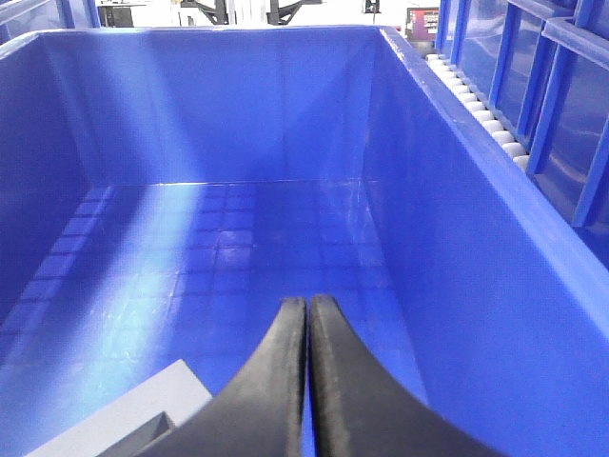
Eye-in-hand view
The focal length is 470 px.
(1) Give me the difference in range between the spot at pixel (131, 241) and the spot at pixel (533, 308), the first being farther.
Solution: roughly 10.8 inches
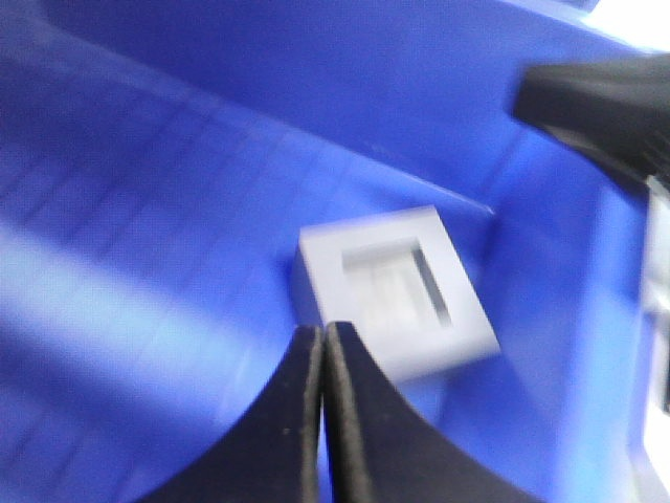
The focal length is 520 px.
(2) Give me the difference in range between the spot at pixel (241, 150) and the spot at pixel (272, 321), the first being farther.
Solution: roughly 3.3 inches
